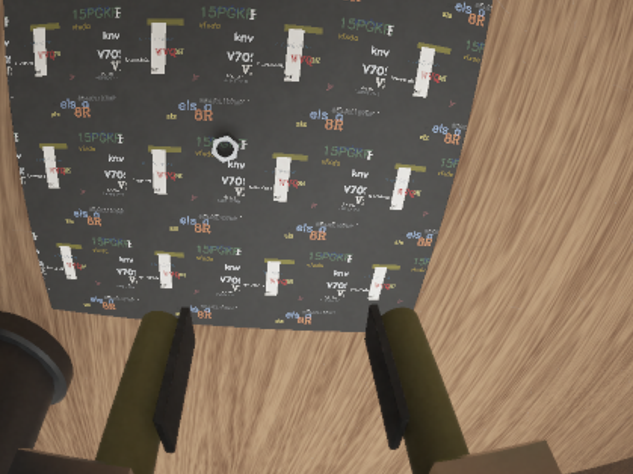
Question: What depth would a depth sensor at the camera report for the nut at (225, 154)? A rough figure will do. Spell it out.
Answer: One hundred sixty-one millimetres.

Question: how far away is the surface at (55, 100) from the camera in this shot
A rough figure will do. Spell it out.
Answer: One hundred forty-two millimetres.

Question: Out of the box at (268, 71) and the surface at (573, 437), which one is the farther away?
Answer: The surface at (573, 437).

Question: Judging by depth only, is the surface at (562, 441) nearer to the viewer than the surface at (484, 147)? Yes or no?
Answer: No.

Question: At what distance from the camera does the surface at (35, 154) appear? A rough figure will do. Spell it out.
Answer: One hundred fifty-three millimetres.

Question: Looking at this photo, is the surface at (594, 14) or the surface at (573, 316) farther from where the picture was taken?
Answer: The surface at (573, 316).

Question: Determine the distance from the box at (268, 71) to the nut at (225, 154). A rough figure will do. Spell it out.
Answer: Thirty-six millimetres.

